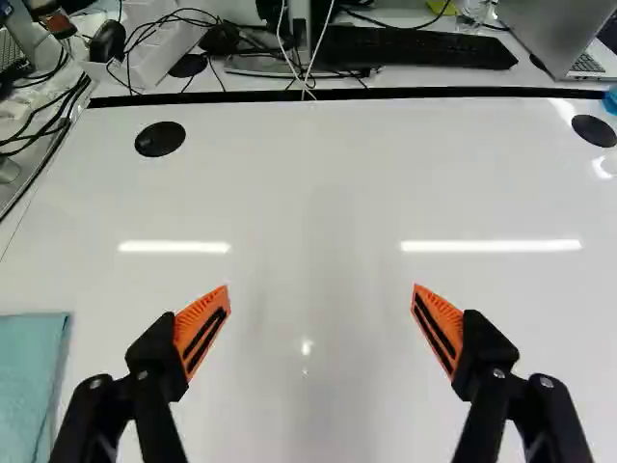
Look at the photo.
Between the spot at pixel (x=214, y=302) and the spot at pixel (x=390, y=273), which is further from where the shot was taken? the spot at pixel (x=390, y=273)
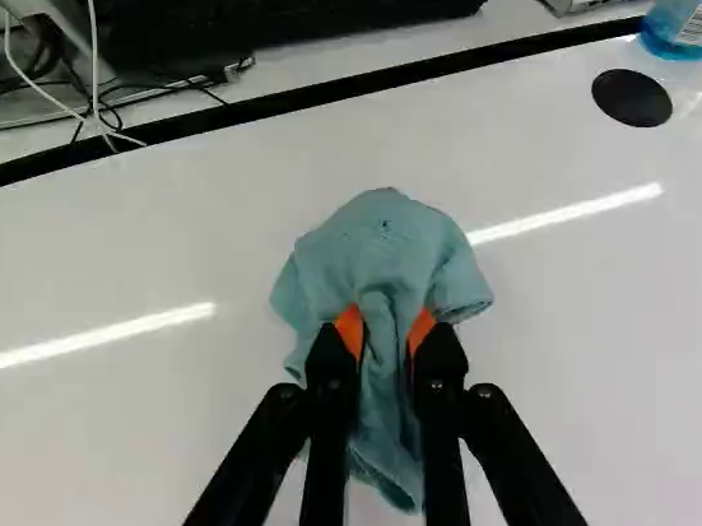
Between the bunched green towel seen at (x=386, y=252) and the black keyboard seen at (x=301, y=7), which is further from where the shot was taken? the black keyboard
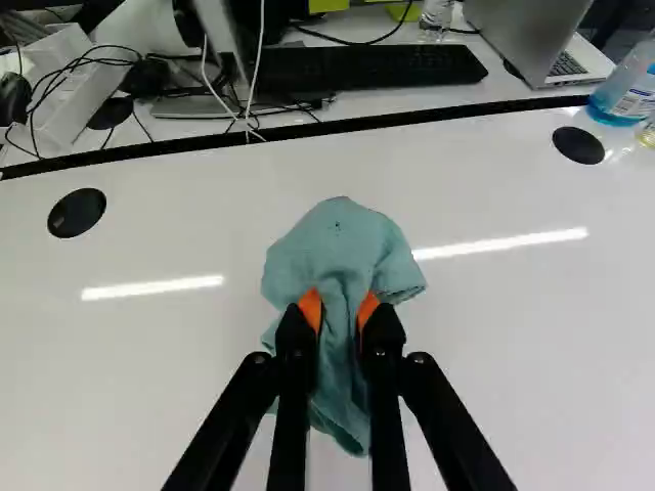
Between the spot at pixel (x=520, y=372) and the green towel seen at (x=338, y=240), which is further from where the shot was taken? the spot at pixel (x=520, y=372)
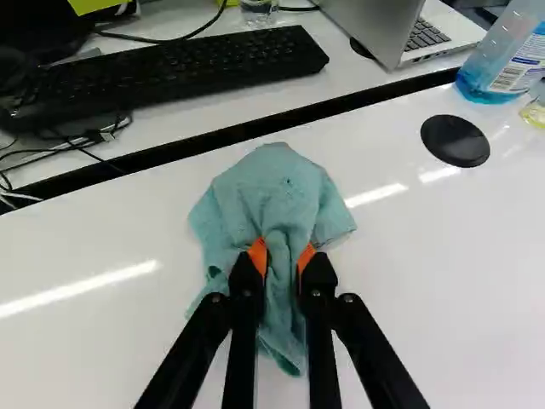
Between the spot at pixel (x=300, y=180) and the spot at pixel (x=369, y=28), which is further from where the shot was taken? the spot at pixel (x=369, y=28)
